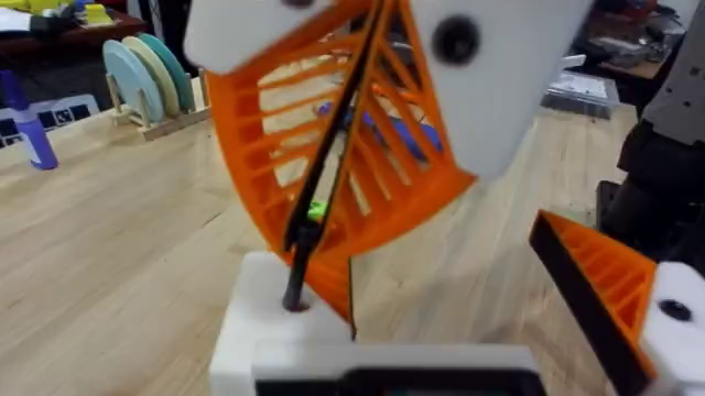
1. what is distance of the white holder at <277, 331> to the camera
[a] 3.3 centimeters
[b] 7.1 centimeters
[c] 10.4 centimeters
[d] 4.8 centimeters
[c] 10.4 centimeters
2. How far is the point at <469, 262> to the white holder at <277, 331>?
[a] 34.2 centimeters
[b] 66.4 centimeters
[a] 34.2 centimeters
3. Depth reading at the point at <477, 85>?
[a] 3.3 centimeters
[b] 6.1 centimeters
[c] 11.1 centimeters
[c] 11.1 centimeters
4. What is the distance between the camera and the point at <469, 262>?
[a] 41.3 centimeters
[b] 25.1 centimeters
[c] 15.2 centimeters
[a] 41.3 centimeters
5. Tell me: the point at <32, 287> or the point at <560, 125>, which is nearer the camera?
[a] the point at <560, 125>
[b] the point at <32, 287>
[b] the point at <32, 287>
6. Under 20 centimeters from the camera, the point at <273, 286>?
[a] Yes
[b] No
[a] Yes
7. Distance of the point at <243, 341> relative to the point at <260, 321>?
0.7 centimeters
